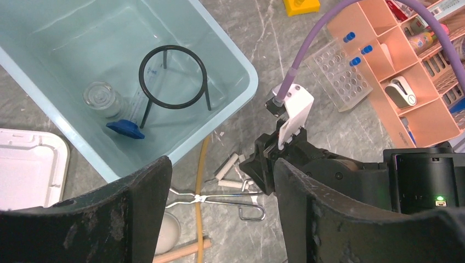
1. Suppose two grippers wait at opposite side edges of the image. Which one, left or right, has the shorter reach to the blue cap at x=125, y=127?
Left
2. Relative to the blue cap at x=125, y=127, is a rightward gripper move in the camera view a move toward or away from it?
Away from
